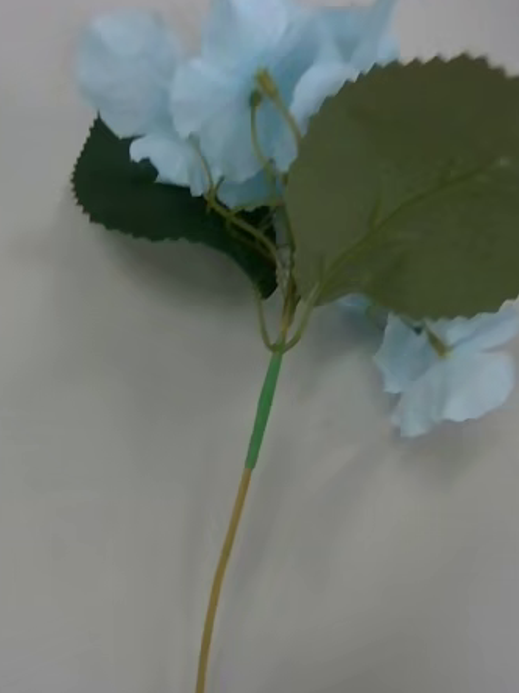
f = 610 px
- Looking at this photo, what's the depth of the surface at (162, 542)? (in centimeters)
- 22.6 cm
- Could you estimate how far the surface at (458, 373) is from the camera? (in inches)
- 9.7 in
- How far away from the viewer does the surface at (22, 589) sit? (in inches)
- 8.2 in
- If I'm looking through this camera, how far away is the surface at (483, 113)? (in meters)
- 0.181 m
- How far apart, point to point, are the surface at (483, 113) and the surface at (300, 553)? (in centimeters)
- 16.9 cm
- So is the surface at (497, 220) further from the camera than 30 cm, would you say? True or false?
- false
